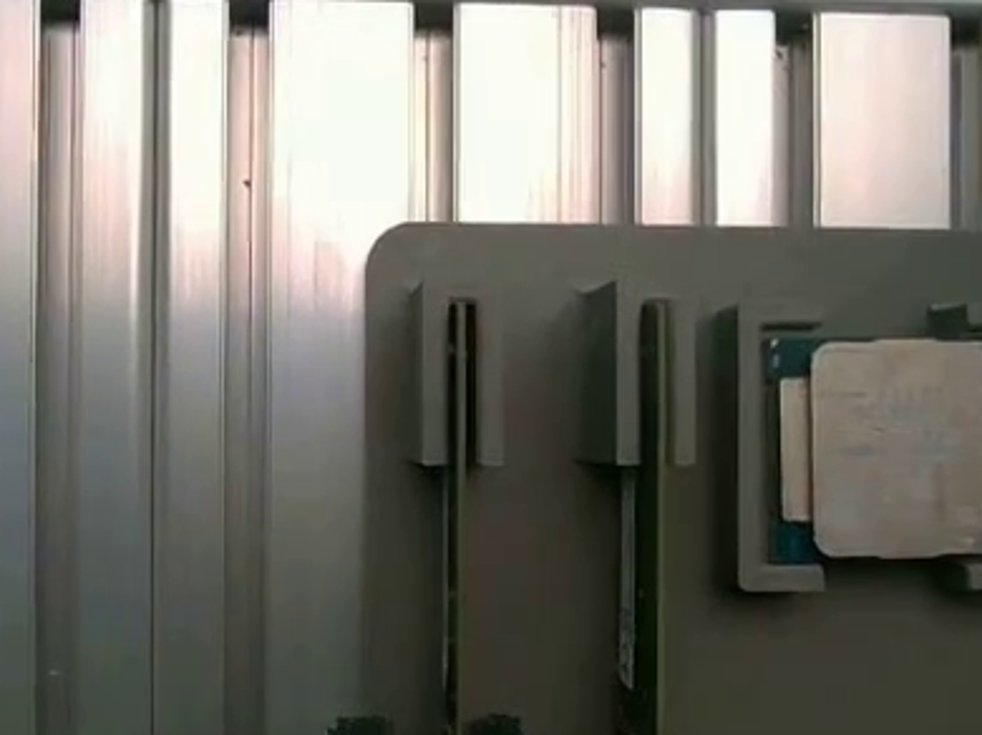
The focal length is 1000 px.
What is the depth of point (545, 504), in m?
0.205
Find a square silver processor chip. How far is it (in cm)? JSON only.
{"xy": [895, 449], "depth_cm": 19.4}
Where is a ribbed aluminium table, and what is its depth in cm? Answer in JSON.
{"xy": [64, 378], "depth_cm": 21.0}
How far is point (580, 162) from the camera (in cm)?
21.4
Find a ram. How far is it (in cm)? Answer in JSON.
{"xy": [451, 527], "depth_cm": 18.7}
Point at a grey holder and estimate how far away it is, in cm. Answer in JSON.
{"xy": [542, 630], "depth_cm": 20.5}
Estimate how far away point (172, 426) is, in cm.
21.0
